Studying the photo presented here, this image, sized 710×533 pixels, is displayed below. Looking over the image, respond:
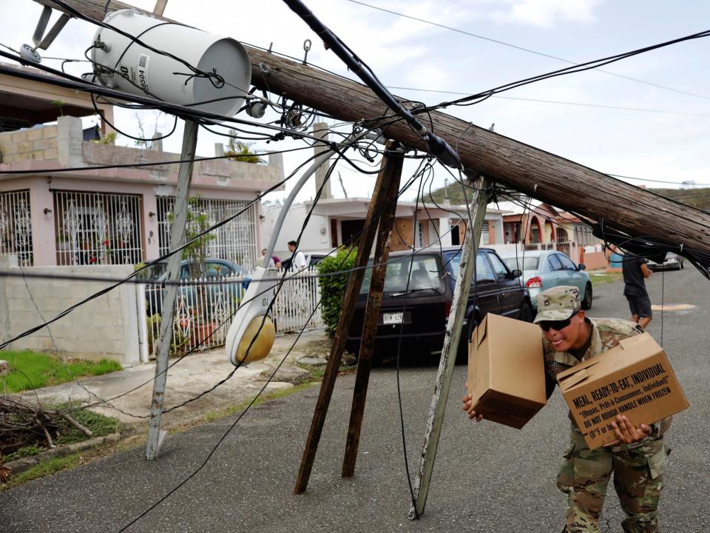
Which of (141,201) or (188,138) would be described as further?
(141,201)

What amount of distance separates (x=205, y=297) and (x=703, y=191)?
66.1 metres

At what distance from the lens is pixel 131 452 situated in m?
6.45

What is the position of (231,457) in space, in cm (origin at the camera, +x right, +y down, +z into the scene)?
(-114, 175, 621)

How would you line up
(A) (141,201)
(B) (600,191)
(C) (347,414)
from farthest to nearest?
(A) (141,201)
(C) (347,414)
(B) (600,191)

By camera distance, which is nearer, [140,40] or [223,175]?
[140,40]

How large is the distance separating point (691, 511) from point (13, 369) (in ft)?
27.5

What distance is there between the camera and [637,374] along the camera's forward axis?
10.8 feet

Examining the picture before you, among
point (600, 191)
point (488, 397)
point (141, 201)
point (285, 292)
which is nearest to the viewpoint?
point (488, 397)

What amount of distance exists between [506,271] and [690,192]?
213 feet

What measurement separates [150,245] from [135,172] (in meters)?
1.76

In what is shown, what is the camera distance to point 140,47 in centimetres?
482

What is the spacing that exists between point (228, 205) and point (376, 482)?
1368 cm

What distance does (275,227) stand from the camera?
5172 mm

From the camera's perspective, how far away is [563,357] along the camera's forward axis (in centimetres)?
379

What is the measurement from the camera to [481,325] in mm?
4285

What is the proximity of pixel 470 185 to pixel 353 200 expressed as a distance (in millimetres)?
19069

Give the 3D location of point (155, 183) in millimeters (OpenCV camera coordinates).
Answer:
(-4702, -1963, 15945)

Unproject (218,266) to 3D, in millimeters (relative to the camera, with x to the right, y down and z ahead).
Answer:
(-2820, 8, 13969)

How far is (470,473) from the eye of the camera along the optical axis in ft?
18.0

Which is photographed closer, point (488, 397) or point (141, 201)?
point (488, 397)

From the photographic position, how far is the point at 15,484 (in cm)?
565

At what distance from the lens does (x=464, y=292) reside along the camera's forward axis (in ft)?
15.8
